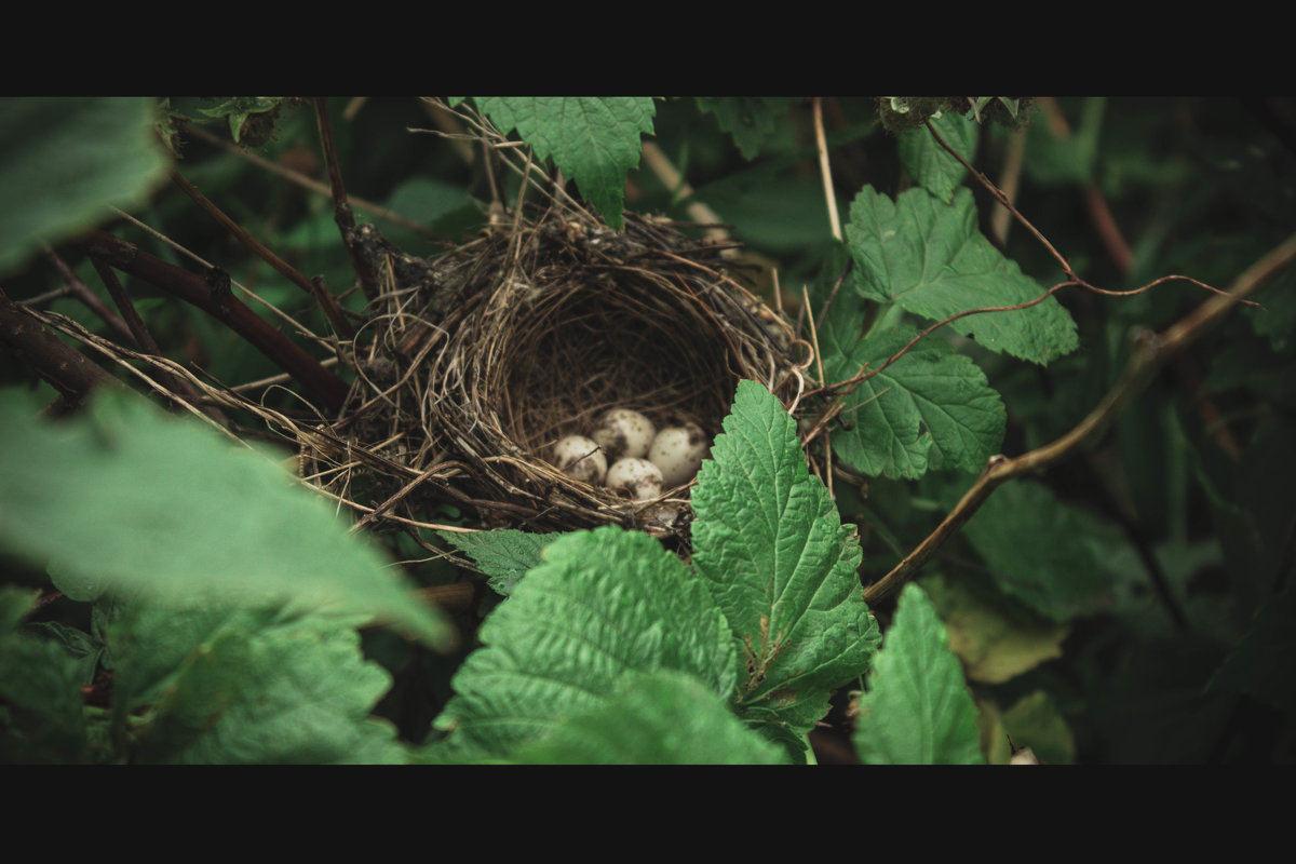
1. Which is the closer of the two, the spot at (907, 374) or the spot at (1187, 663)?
The spot at (907, 374).
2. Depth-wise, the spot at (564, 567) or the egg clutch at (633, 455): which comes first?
The spot at (564, 567).
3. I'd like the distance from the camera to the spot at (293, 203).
Approx. 36.0 cm.
